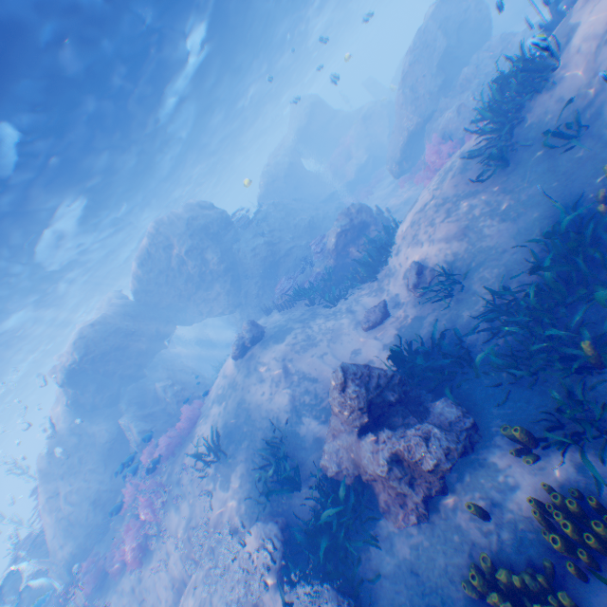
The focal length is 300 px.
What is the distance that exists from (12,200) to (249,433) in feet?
40.4

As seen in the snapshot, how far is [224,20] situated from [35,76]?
1003 centimetres

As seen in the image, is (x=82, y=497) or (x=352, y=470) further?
(x=82, y=497)

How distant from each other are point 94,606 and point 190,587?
20.9 ft

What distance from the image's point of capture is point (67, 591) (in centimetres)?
1140

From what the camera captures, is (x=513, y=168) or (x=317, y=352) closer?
(x=513, y=168)

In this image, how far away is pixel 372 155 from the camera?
90.3 ft

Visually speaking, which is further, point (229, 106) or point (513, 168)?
point (229, 106)

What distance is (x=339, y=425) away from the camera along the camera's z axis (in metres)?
7.00

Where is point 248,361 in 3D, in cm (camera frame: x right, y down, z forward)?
(-231, 247, 1288)

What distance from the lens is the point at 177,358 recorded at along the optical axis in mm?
23328

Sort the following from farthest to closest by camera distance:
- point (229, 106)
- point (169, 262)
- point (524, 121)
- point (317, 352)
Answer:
1. point (229, 106)
2. point (169, 262)
3. point (317, 352)
4. point (524, 121)

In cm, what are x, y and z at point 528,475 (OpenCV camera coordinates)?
(356, 272, 479)

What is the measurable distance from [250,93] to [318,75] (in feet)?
95.2

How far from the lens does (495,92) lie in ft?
30.1

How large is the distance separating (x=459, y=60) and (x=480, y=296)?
17.7m

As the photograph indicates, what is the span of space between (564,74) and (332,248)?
9.65 metres

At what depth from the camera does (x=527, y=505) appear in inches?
180

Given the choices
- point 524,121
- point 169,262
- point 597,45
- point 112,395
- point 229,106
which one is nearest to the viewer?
point 597,45

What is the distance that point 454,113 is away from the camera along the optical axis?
1411cm

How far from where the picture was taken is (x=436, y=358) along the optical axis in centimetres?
735

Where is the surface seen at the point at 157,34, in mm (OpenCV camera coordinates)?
(-5501, -10161, 11469)

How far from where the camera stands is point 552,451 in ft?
15.6
